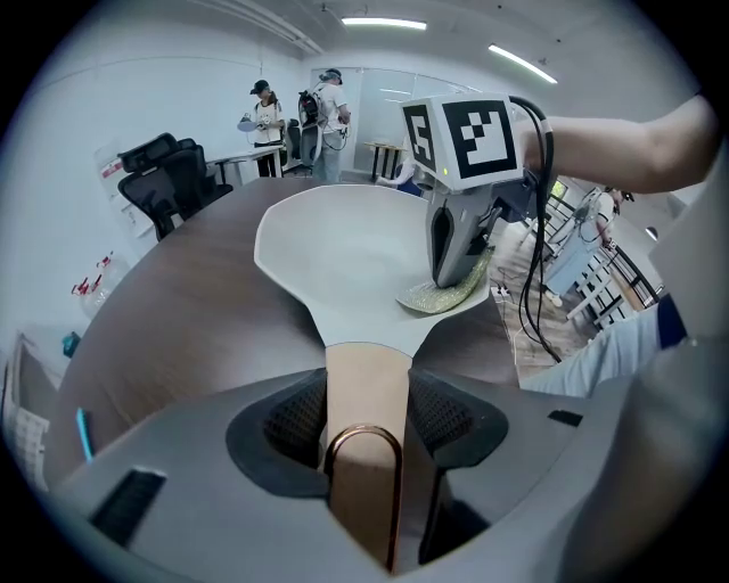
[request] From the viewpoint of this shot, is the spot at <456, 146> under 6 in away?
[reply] Yes
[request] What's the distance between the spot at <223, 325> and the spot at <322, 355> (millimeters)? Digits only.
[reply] 173
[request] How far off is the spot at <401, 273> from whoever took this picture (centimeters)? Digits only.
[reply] 30.4
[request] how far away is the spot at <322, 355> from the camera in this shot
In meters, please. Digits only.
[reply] 0.204
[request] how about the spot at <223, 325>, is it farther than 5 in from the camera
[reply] Yes
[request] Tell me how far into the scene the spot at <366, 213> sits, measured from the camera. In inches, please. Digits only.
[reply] 13.3
